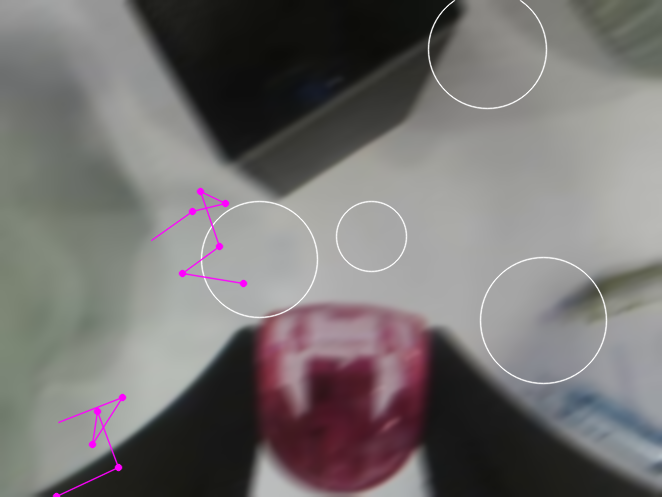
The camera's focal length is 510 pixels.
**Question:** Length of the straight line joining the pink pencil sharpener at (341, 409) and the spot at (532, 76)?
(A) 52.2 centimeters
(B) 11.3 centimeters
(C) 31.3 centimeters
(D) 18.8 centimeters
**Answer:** (D) 18.8 centimeters

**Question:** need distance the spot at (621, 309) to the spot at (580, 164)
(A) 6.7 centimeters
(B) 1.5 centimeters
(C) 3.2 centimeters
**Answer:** (A) 6.7 centimeters

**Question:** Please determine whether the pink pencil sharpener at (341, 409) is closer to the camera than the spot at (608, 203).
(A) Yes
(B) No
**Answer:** (A) Yes

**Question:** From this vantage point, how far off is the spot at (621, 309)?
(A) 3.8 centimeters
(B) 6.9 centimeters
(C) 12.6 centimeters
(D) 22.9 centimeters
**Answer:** (D) 22.9 centimeters

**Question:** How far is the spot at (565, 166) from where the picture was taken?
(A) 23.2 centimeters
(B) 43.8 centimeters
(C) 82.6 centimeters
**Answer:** (A) 23.2 centimeters

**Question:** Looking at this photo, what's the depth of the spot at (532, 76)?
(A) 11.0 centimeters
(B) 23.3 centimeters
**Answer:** (B) 23.3 centimeters

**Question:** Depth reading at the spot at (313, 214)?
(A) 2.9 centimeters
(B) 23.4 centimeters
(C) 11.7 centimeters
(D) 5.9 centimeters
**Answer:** (B) 23.4 centimeters

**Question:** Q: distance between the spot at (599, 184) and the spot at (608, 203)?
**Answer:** 0.9 centimeters

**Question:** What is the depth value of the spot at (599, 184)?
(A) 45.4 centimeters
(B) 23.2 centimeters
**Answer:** (B) 23.2 centimeters

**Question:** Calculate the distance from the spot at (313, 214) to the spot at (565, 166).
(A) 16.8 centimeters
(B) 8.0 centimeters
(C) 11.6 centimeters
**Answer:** (C) 11.6 centimeters

